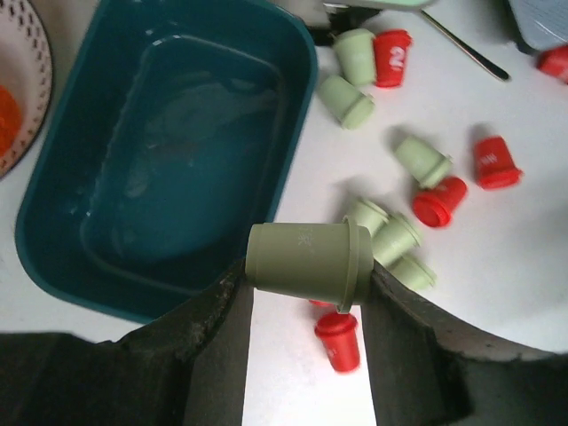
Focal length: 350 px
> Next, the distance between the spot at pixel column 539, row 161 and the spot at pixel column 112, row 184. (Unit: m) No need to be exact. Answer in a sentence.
Measured in 3D, the distance from the spot at pixel column 539, row 161 to the spot at pixel column 112, row 184 is 0.39 metres.
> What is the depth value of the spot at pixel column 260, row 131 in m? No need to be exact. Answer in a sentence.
By my estimate, the spot at pixel column 260, row 131 is 0.31 metres from the camera.
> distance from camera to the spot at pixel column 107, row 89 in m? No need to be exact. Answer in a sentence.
In this image, the depth of the spot at pixel column 107, row 89 is roughly 0.27 metres.
